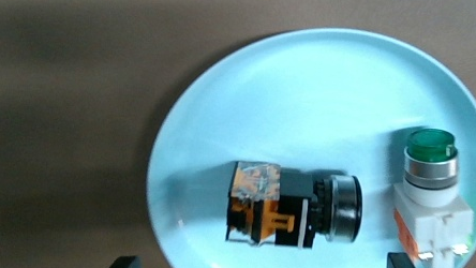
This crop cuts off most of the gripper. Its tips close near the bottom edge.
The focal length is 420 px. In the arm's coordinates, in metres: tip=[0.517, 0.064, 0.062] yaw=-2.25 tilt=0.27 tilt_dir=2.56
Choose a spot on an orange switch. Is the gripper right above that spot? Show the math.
Orange switch: at (293, 210)
Where the gripper would land: (269, 210)
Offset right in the image ~ 0.011 m
Offset up in the image ~ -0.001 m
Image right, in the arm's axes = (cos(yaw), sin(yaw)) = (cos(-2.25), sin(-2.25)) = (-0.628, -0.778)
Image up, in the arm's axes = (-sin(yaw), cos(yaw)) = (0.778, -0.628)
Move = offset right * image right + offset up * image up = 0.011 * (-0.628, -0.778) + (-0.001) * (0.778, -0.628) = (-0.008, -0.008) m
Target = tip + move = (0.517, 0.064) + (-0.008, -0.008) = (0.509, 0.056) m
Length of the move = sqrt((-0.008)**2 + (-0.008)**2) = 0.011 m
Lined up (within 0.02 m)? 0.011 < 0.02, so yes
